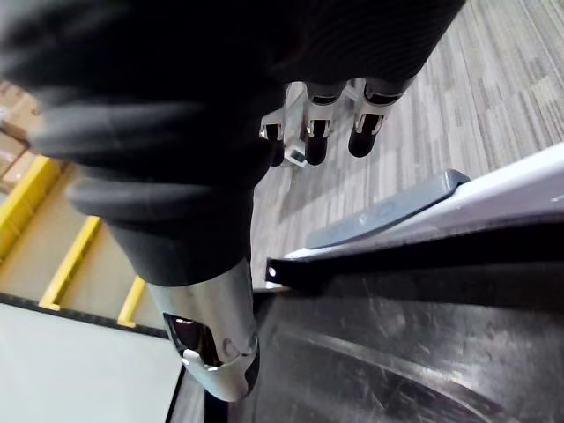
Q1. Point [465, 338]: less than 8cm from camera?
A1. No.

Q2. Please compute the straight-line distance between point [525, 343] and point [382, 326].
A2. 66mm.

